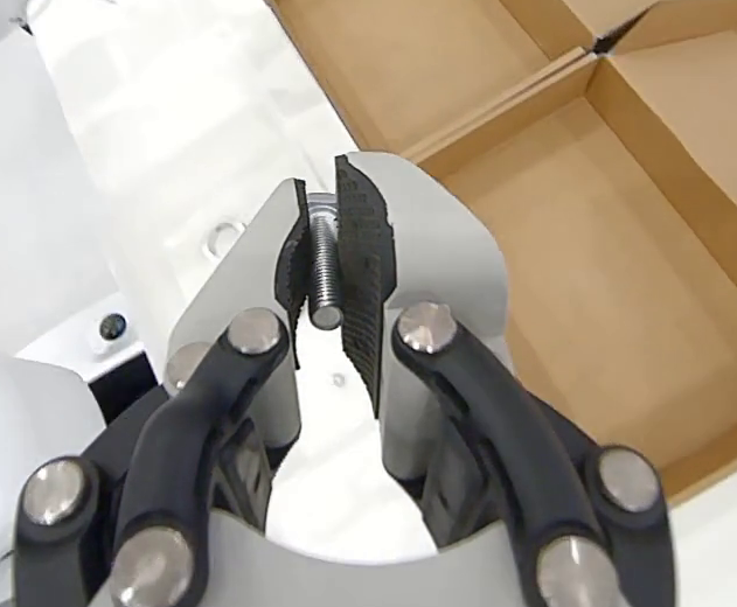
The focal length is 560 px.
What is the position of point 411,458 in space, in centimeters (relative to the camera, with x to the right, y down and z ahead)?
(0.6, 2.5, 9.7)

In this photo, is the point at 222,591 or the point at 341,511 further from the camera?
the point at 341,511

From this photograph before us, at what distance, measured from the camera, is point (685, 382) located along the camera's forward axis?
47.0cm

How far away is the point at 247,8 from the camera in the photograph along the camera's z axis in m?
0.606

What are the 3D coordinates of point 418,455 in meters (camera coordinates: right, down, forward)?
(0.007, 0.024, 0.096)

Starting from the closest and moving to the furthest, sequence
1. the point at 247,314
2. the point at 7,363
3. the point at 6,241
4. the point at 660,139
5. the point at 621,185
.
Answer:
the point at 247,314 → the point at 660,139 → the point at 621,185 → the point at 7,363 → the point at 6,241

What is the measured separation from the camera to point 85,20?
0.659 meters

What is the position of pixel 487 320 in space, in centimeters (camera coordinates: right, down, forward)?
(1.9, 0.3, 9.7)

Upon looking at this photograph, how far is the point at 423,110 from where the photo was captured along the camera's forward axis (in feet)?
1.795

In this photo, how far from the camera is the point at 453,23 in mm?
552

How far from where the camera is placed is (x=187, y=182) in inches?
23.59

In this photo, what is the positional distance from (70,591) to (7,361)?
1.961 feet

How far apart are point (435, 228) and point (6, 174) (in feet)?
5.759

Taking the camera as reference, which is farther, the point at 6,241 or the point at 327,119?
the point at 6,241

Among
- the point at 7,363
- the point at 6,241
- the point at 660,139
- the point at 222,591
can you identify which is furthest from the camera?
the point at 6,241

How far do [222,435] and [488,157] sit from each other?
493mm

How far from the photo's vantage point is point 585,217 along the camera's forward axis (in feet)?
1.653

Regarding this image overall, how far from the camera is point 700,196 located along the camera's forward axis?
1.463 ft

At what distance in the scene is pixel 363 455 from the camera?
52.7cm

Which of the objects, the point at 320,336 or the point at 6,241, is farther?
the point at 6,241

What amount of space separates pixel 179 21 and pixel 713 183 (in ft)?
1.950

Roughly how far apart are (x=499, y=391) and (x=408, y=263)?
1.07 inches

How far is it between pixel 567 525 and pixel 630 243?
47.8 cm
